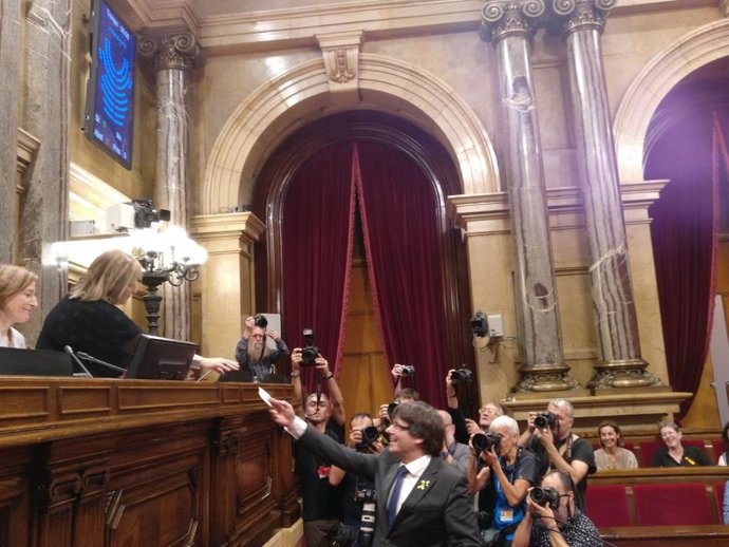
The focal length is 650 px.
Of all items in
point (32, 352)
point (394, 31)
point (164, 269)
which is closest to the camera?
point (32, 352)

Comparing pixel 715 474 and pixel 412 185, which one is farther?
pixel 412 185

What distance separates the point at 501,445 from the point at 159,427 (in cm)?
172

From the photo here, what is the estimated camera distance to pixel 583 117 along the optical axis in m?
6.50

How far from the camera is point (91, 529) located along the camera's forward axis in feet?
5.95

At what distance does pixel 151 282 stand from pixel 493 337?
329cm

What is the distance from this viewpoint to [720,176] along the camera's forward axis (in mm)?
8344

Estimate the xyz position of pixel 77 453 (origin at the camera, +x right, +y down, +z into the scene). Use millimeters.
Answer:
(-774, 486, 1753)

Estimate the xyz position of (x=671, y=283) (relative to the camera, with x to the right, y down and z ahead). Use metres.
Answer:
(3.66, 0.12, 7.75)

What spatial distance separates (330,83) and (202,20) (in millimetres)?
1645

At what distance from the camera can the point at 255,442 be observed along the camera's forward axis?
3523 millimetres

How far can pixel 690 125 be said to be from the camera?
314 inches

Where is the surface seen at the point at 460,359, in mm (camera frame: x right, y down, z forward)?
(1102, 993, 7488)

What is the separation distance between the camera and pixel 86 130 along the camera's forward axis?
217 inches

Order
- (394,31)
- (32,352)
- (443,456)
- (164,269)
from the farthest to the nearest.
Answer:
(394,31) > (164,269) > (443,456) > (32,352)

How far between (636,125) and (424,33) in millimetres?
2520

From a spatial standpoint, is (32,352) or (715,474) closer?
(32,352)

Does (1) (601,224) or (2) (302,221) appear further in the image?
(2) (302,221)

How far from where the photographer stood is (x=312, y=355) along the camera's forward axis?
3.68 metres

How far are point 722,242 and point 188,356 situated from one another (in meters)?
8.06

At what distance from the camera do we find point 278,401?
2426mm

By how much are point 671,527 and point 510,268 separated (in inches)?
146

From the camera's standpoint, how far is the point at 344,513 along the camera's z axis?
11.1 feet
